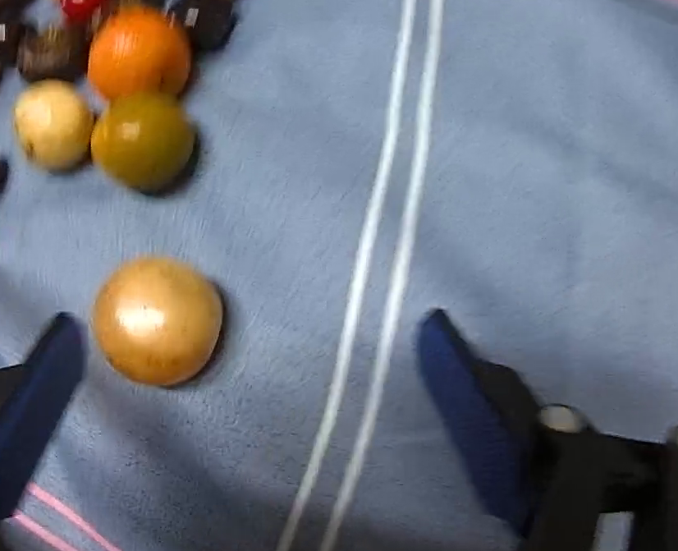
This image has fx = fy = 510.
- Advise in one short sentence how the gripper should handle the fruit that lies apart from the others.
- Close the fingers gently around its sides so it doesn't bruise or roll away.
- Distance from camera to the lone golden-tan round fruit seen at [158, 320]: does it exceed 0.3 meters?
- no
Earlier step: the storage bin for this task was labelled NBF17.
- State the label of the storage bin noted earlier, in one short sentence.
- The storage bin was labelled NBF17.
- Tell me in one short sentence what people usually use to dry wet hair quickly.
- People usually use a hair dryer to dry wet hair quickly.
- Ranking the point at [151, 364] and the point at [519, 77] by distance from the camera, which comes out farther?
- The point at [519, 77].
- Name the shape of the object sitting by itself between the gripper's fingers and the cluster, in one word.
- Round
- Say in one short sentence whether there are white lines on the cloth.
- Yes, two white lines run along the cloth.
